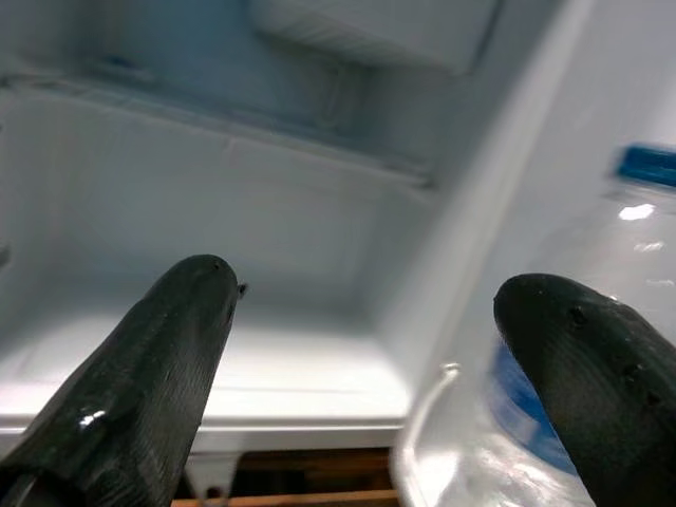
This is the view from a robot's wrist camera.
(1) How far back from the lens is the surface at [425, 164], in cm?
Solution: about 41.5 centimeters
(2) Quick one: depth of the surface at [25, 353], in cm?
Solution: about 31.1 centimeters
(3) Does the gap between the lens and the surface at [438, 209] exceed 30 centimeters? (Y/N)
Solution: Y
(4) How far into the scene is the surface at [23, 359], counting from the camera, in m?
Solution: about 0.306 meters
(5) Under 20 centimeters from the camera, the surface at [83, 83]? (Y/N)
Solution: N
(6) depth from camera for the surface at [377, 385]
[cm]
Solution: about 40.6 centimeters
